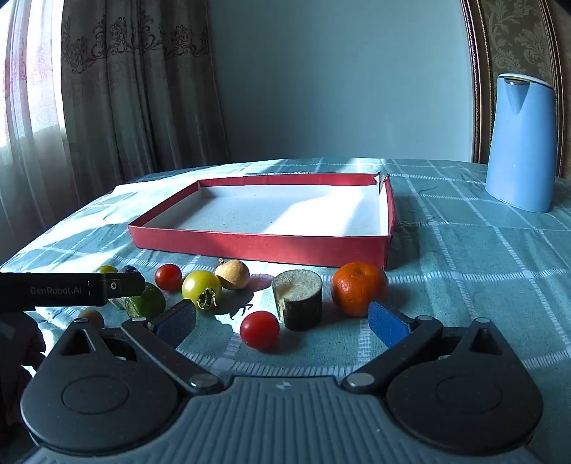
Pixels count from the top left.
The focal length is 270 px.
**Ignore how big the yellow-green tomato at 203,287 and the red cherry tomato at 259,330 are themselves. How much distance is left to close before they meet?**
About 40 mm

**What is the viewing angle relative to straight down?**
About 63 degrees

